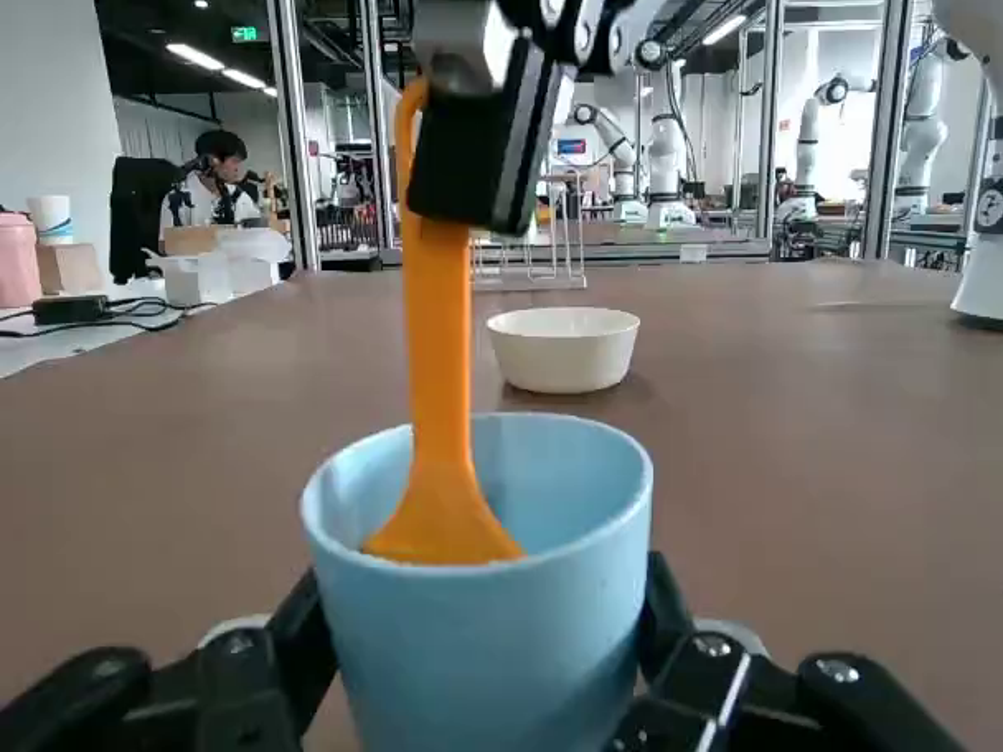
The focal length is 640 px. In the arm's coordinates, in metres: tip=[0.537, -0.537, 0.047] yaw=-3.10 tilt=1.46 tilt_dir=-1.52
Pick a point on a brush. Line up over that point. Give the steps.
Brush: pixel (433, 375)
Spot straight below the gripper: (507, 745)
Error right in the image ≈ -0.008 m
Error up in the image ≈ -0.021 m (measured in the arm's xy plane; from this camera angle, the point appears above the landing spot)
Image right, in the arm's axes = (cos(yaw), sin(yaw)) = (cos(-3.10), sin(-3.10)) = (-0.999, -0.042)
Image up, in the arm's axes = (-sin(yaw), cos(yaw)) = (0.042, -0.999)
Move = error right × image right + error up × image up = -0.008 × (-0.999, -0.042) + (-0.021) × (0.042, -0.999) = (0.007, 0.021) m
New position = tip + move = (0.537, -0.537) + (0.007, 0.021) = (0.544, -0.516) m
Distance to move = √(0.007² + 0.021²) = 0.022 m
Lined up already (within 0.02 m)? 0.022 ≥ 0.02, so no
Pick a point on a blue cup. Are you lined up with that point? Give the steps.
Blue cup: pixel (480, 579)
Spot straight below the gripper: (507, 745)
Error right in the image ≈ 0.003 m
Error up in the image ≈ -0.051 m (measured in the arm's xy plane; from this camera angle, the point appears above the landing spot)
Image right, in the arm's axes = (cos(yaw), sin(yaw)) = (cos(-3.10), sin(-3.10)) = (-0.999, -0.042)
Image up, in the arm's axes = (-sin(yaw), cos(yaw)) = (0.042, -0.999)
Move = error right × image right + error up × image up = 0.003 × (-0.999, -0.042) + (-0.051) × (0.042, -0.999) = (-0.005, 0.051) m
New position = tip + move = (0.537, -0.537) + (-0.005, 0.051) = (0.532, -0.486) m
Distance to move = √((-0.005)² + 0.051²) = 0.051 m
Lined up (within 0.02 m)? 0.051 ≥ 0.02, so no
